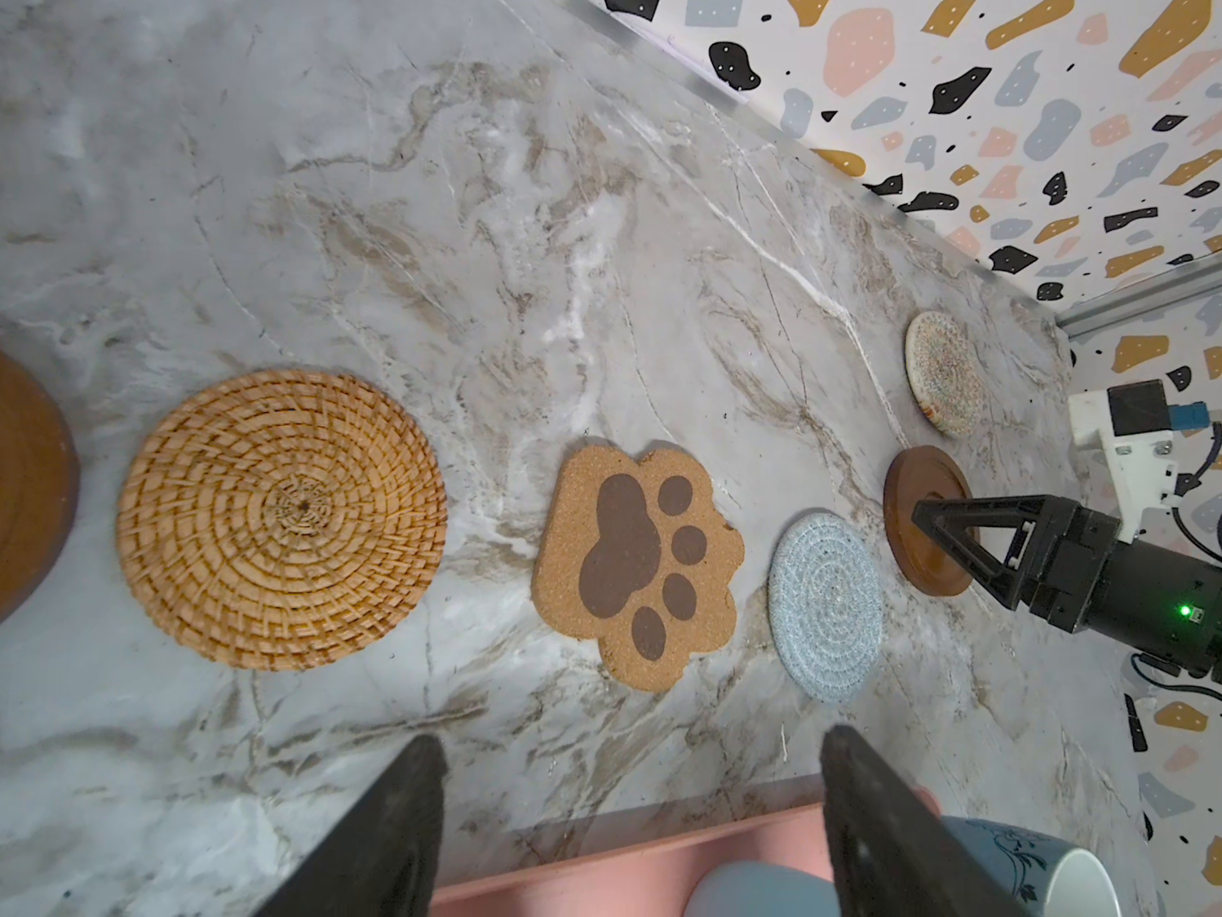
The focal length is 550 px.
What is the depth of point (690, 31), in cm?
39.4
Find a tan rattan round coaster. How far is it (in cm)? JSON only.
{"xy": [284, 493], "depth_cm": 20.8}
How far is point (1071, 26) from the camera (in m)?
0.382
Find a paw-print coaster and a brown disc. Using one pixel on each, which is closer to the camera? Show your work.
Paw-print coaster: at (643, 551), depth ~ 28.4 cm
Brown disc: at (926, 473), depth ~ 42.7 cm
Comparison: 28.4 < 42.7
Closer: paw-print coaster
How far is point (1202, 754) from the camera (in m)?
0.552
